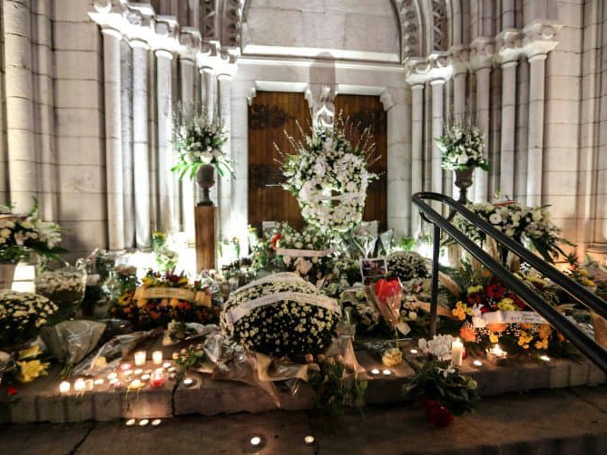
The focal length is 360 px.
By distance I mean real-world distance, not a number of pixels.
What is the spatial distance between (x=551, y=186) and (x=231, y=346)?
559 centimetres

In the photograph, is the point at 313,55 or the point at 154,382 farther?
the point at 313,55

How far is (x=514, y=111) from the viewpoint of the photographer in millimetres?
5871

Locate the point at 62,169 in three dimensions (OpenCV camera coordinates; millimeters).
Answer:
(-2903, -695, 4370)

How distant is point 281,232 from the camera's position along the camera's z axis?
4732mm

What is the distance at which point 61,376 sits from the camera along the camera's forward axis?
7.07 feet

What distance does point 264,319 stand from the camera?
85.0 inches

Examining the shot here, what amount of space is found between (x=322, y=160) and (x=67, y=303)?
113 inches

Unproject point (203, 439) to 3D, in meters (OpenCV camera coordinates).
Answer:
(-0.50, 1.06, 1.81)

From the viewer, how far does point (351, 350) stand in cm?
225

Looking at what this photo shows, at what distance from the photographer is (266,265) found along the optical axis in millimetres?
4642

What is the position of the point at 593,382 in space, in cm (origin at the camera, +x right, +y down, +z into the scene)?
(190, 102, 232)

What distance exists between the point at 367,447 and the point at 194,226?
4626mm

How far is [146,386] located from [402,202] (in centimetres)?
599

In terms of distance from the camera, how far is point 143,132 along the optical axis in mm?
5089

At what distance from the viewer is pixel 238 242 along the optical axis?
6.14 meters

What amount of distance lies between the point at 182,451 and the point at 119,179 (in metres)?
3.84

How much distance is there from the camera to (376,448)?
171 cm

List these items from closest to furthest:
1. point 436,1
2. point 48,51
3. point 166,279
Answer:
point 166,279 → point 48,51 → point 436,1

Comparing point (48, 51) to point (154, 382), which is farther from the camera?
point (48, 51)

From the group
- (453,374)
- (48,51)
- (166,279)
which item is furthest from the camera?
(48,51)

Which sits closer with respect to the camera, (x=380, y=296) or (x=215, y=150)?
(x=380, y=296)

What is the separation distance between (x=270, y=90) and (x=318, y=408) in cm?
628
